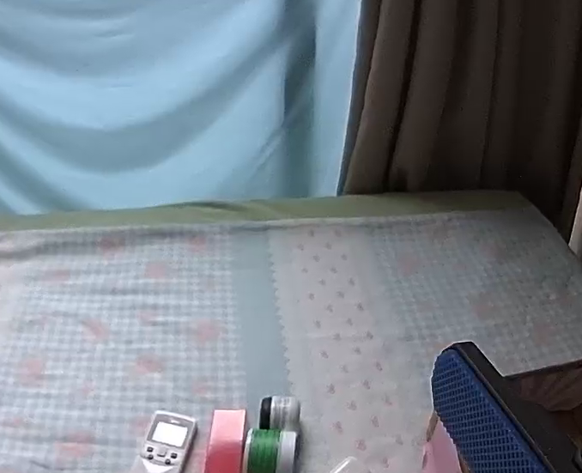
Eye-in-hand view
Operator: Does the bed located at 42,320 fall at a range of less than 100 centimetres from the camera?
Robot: Yes.
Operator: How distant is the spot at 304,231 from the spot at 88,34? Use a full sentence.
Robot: The distance separating the spot at 88,34 and the spot at 304,231 is roughly 62.8 centimetres.
